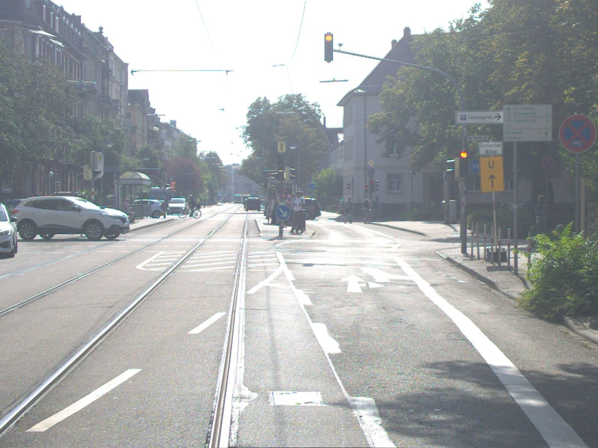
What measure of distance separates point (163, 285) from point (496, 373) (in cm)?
1140

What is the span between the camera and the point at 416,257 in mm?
35235

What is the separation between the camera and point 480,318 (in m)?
17.7

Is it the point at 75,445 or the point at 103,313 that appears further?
the point at 103,313

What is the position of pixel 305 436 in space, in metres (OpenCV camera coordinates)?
(0.04, 1.36, 8.23)

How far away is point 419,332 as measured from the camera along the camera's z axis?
15427 millimetres

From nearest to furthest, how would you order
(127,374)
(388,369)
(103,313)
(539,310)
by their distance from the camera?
(127,374) < (388,369) < (103,313) < (539,310)

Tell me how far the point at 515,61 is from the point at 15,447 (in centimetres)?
3996

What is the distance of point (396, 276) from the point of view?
26480 millimetres

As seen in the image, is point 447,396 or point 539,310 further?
point 539,310

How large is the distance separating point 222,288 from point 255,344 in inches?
318

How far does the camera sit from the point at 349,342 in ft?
45.4

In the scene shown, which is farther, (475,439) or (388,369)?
(388,369)

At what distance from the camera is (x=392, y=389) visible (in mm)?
10433

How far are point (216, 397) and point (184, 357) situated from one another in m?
2.65

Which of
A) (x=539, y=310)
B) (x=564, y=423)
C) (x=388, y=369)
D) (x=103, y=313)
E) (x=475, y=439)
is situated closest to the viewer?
(x=475, y=439)

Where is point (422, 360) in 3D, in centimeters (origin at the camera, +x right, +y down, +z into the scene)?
(121, 134, 1261)

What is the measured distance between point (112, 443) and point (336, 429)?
149 cm

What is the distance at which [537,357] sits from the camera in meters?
13.2

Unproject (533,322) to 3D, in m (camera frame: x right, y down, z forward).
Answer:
(3.16, 1.32, 17.19)

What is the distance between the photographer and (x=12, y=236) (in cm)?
3396

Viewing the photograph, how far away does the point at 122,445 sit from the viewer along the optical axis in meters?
7.88

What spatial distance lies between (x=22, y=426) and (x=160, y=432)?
1138mm
